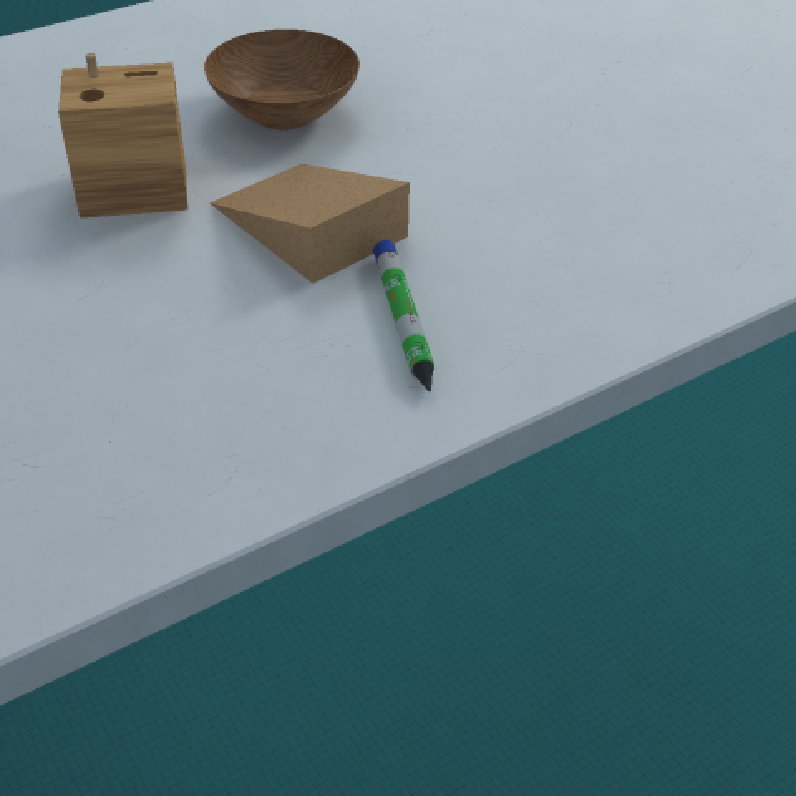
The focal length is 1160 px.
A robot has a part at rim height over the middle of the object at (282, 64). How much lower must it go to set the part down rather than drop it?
3.2 cm
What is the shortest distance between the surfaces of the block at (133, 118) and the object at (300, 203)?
1.4 cm
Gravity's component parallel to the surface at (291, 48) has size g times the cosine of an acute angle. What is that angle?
34 deg
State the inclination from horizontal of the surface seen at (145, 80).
3 deg
